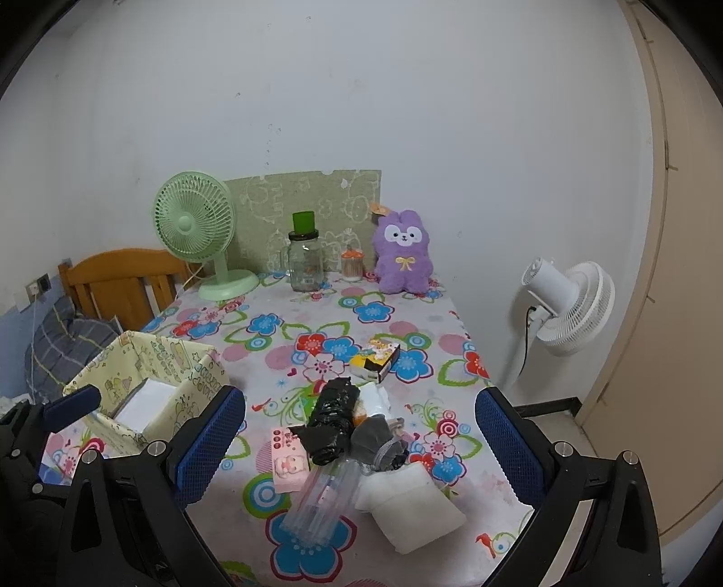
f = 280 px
Q1. Find the depth of the flowered tablecloth @ (280, 316). Round it.
A1. Approx. 22 inches

Q2. Distance of the black bag roll @ (332, 416) from the lens? Round it.
A2. Approx. 11 inches

Q3. in the picture how much farther away the white standing fan @ (570, 307) is than the white folded cloth @ (407, 501)
Round it.
A3. Approx. 15 inches

Q4. How far away does the small yellow-black carton @ (377, 357) sit from the point where this was shot? Round it.
A4. Approx. 16 inches

Q5. distance from camera to the pink tissue pack @ (289, 461)? Round it.
A5. Approx. 10 inches

Q6. Could you work out the distance between the spot at pixel (514, 469) and the flowered tablecloth @ (280, 316)? Round it.
A6. Approx. 21 inches

Q7. distance from camera to the grey sock @ (380, 440)? Round it.
A7. Approx. 10 inches

